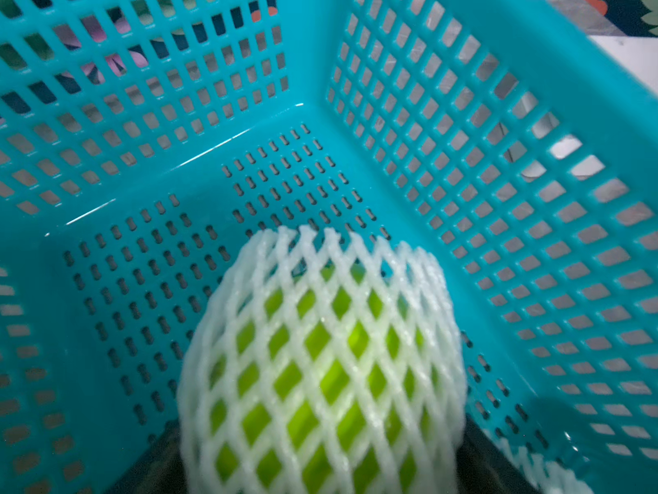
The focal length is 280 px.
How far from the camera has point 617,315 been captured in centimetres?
14.4

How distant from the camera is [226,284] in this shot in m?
0.07

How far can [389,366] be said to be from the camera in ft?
0.20

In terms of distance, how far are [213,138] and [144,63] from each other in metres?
0.05

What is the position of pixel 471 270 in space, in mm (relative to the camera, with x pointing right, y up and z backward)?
(88, -14, -171)

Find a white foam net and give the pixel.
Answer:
[323,364]

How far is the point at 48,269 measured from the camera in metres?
0.15

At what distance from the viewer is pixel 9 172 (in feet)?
0.42

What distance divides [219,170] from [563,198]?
181mm

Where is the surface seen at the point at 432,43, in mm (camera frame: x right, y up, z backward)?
(46, 86, -125)

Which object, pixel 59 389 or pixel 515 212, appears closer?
pixel 59 389

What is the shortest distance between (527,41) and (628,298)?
10.0 centimetres

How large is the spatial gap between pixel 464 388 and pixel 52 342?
0.598ft

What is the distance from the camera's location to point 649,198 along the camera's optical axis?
92 mm

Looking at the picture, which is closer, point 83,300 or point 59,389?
point 59,389

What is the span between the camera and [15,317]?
0.408 feet

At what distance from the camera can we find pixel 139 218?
6.49 inches

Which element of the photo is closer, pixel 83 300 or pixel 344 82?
pixel 83 300
